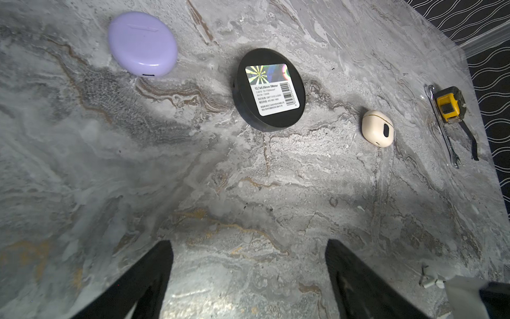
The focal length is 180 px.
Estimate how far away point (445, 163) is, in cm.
37.6
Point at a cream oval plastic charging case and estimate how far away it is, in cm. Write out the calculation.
Pixel: (378, 131)
Opposite edges: (361, 128), (393, 128)
Apparent size = 393 − 361 = 32 px
Physical size ≈ 4.9 cm
Distance = focal length × physical size / apparent size = 180 × 4.9 / 32 = 27.6 cm
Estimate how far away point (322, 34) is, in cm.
27.6
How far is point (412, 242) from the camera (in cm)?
27.5
